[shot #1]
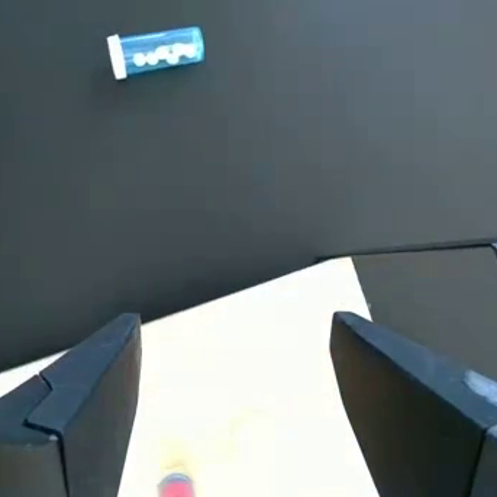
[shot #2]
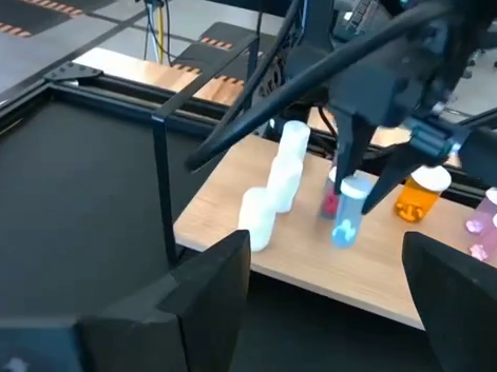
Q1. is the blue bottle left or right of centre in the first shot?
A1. left

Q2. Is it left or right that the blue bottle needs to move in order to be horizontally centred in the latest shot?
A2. left

